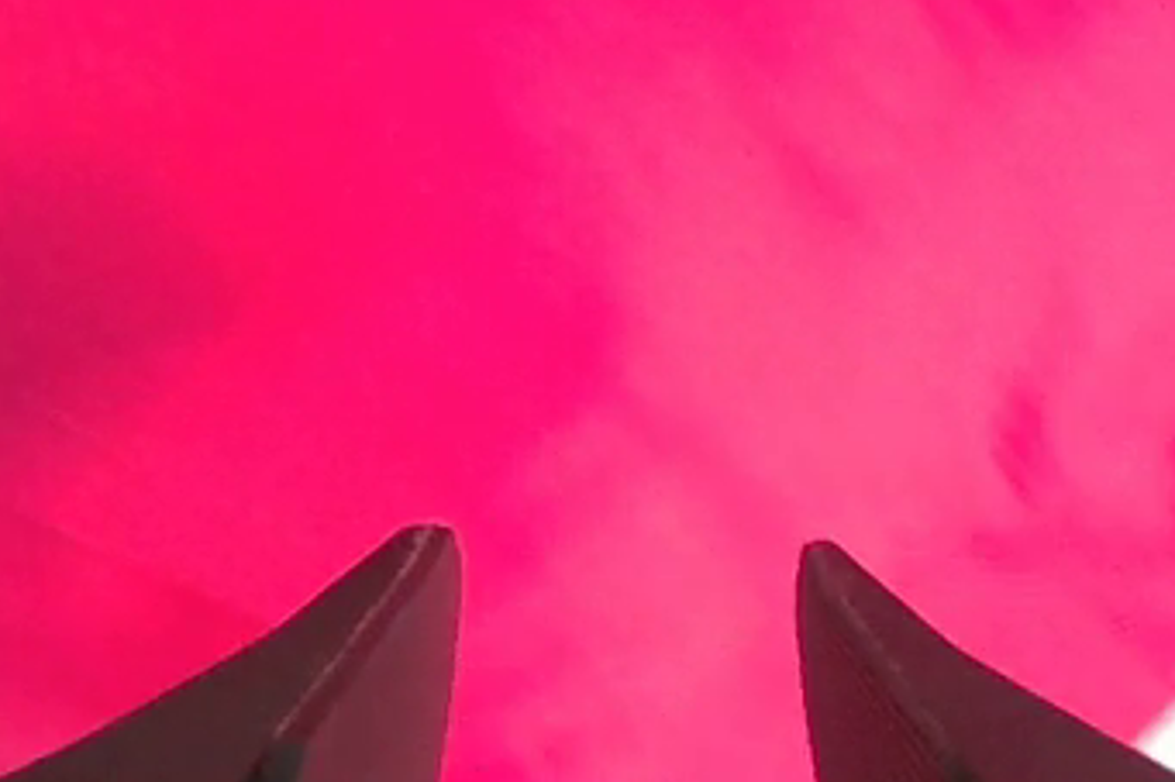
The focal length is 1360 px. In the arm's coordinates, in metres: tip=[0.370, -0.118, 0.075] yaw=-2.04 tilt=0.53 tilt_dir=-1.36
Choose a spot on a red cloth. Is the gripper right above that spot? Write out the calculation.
Red cloth: pixel (642, 74)
Where the gripper would land: (446, 324)
Offset right in the image ≈ 0.030 m
Offset up in the image ≈ 0.033 m
Image right, in the arm's axes = (cos(yaw), sin(yaw)) = (cos(-2.04), sin(-2.04)) = (-0.452, -0.892)
Image up, in the arm's axes = (-sin(yaw), cos(yaw)) = (0.892, -0.452)
Move = offset right × image right + offset up × image up = 0.030 × (-0.452, -0.892) + 0.033 × (0.892, -0.452) = (0.016, -0.042) m
Target = tip + move = (0.370, -0.118) + (0.016, -0.042) = (0.386, -0.160) m
Length of the move = √(0.016² + (-0.042)²) = 0.045 m
Lined up (within 0.02 m)? 0.045 ≥ 0.02, so no
